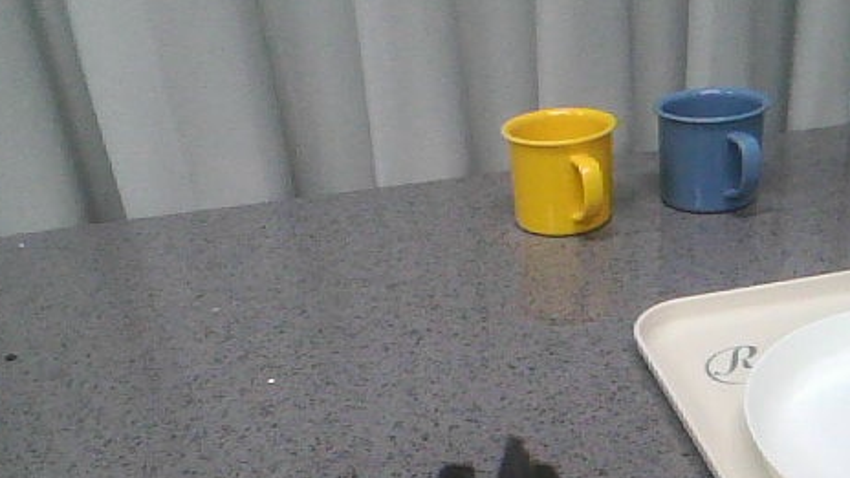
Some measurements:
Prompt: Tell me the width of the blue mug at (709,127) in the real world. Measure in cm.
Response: 7.1 cm

